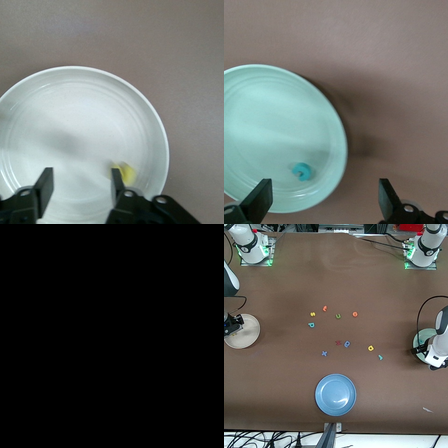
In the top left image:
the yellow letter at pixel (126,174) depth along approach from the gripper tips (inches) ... 1.7
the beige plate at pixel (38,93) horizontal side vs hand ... left
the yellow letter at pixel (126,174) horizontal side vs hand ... right
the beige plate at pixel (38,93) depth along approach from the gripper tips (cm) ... 3.8
